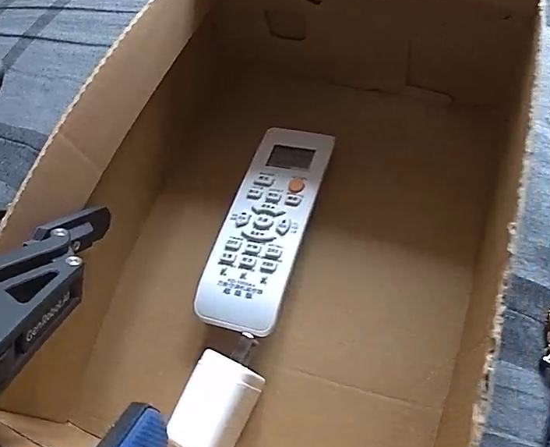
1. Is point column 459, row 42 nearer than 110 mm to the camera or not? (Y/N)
N
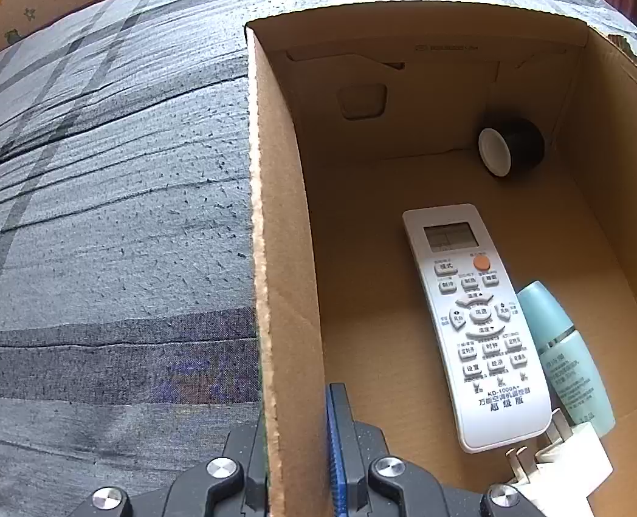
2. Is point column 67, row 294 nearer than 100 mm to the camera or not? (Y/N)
N
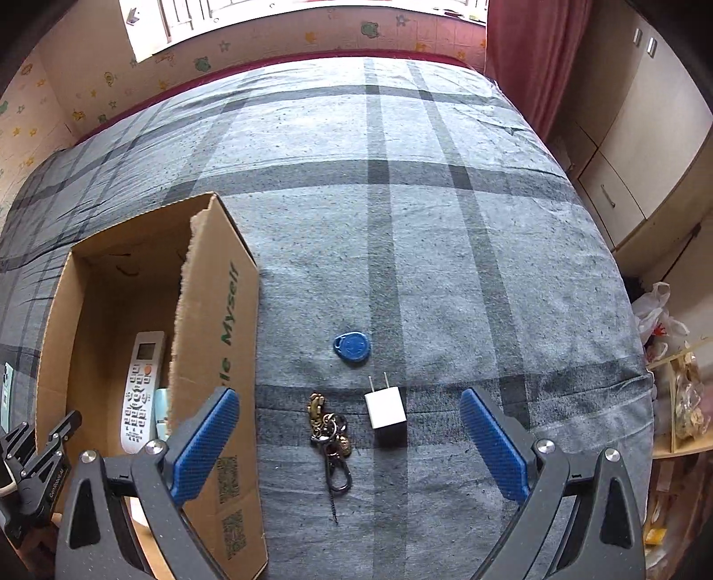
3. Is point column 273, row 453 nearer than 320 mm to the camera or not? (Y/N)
Y
